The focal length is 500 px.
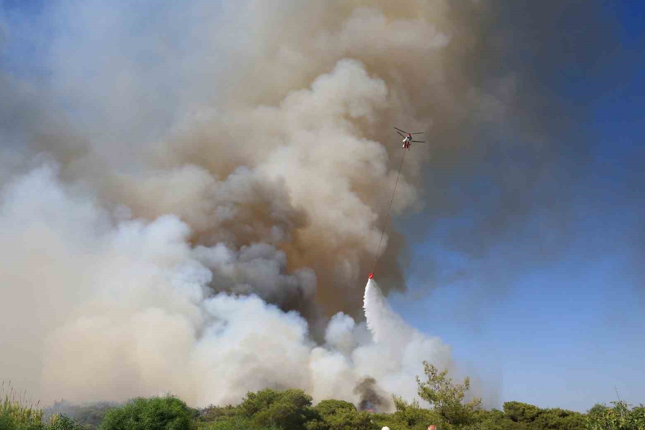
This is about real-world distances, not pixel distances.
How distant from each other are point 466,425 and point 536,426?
63.8 ft

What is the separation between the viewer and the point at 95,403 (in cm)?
3818

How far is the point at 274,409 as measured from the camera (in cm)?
2825

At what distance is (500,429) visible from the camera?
37.6 m

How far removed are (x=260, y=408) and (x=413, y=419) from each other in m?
9.19

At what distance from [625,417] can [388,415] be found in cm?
1707

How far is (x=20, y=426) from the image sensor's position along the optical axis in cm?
2352

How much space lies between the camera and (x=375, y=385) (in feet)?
153

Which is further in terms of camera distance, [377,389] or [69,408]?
[377,389]

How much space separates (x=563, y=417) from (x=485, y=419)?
11255 mm

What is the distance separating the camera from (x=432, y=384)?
23.5 metres

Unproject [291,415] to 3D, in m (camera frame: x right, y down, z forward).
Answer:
(-1.77, 11.67, 28.67)

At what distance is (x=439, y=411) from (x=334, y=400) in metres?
12.1

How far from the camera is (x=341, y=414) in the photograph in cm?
2932

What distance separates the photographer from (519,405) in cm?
4089

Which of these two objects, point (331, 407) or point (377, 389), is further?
point (377, 389)

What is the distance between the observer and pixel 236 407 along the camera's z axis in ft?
111

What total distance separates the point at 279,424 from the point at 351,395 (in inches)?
764

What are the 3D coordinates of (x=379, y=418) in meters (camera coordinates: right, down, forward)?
(3.53, 12.79, 30.99)

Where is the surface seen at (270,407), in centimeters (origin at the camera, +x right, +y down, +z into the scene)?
(-305, 1132, 2907)
